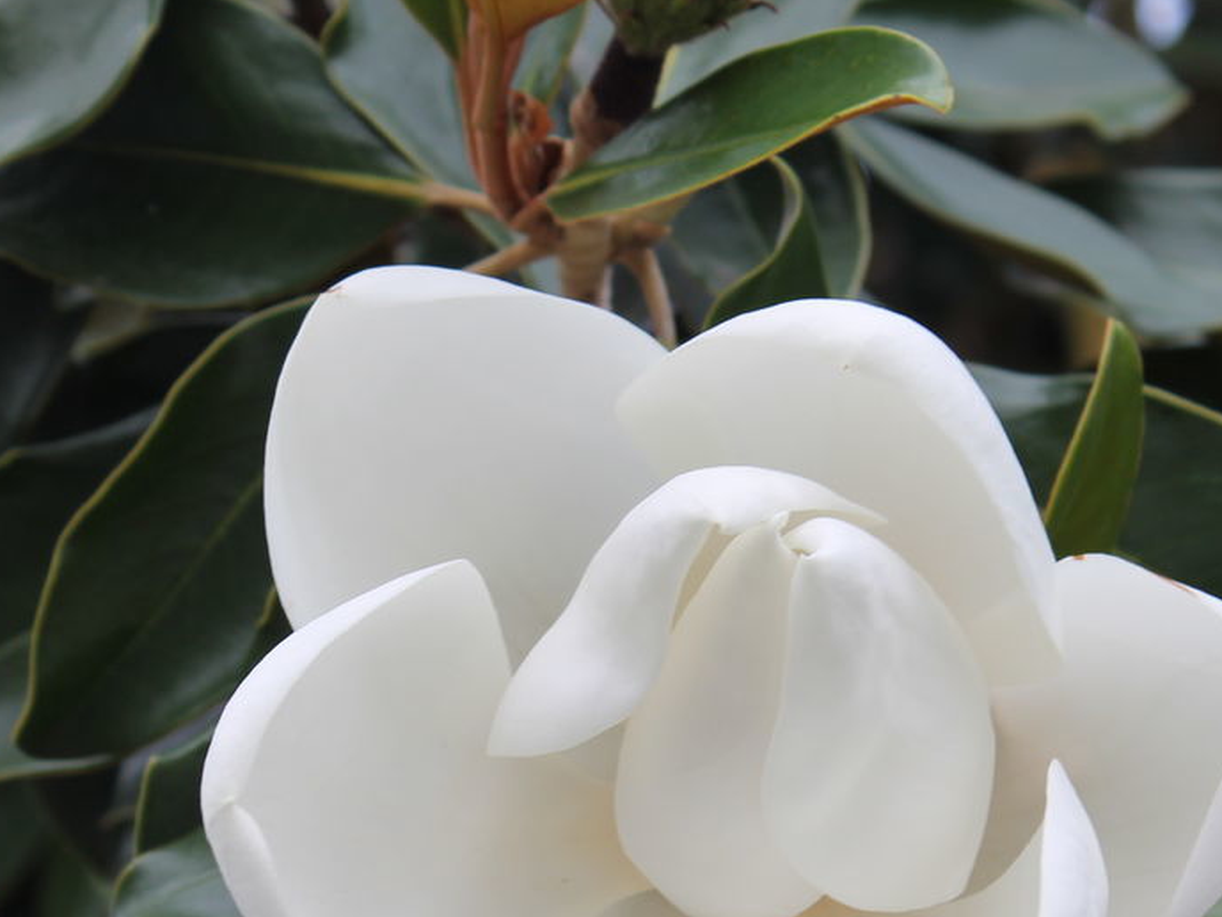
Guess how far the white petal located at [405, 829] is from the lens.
Approx. 47.8 cm
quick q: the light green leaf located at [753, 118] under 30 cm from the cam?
No
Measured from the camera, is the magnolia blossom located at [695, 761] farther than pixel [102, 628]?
No
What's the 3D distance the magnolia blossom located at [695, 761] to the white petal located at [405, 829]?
Approx. 4.6 cm
